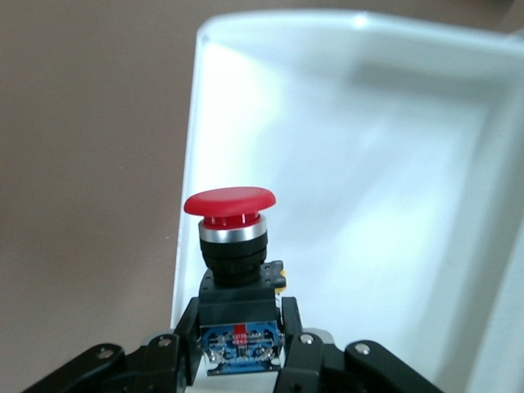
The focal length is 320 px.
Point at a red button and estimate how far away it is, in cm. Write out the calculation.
Position in the image: (230, 208)
Opposite edges: (187, 212), (274, 203)
Apparent span = √((274 − 187)² + (212 − 203)²) = 87 px
Real span ≈ 3.9 cm
Distance from the camera = focal length × real span ÷ apparent span = 320 × 3.9 ÷ 87 = 14.3 cm
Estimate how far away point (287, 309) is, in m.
0.142
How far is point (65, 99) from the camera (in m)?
0.334
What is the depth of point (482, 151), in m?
0.311
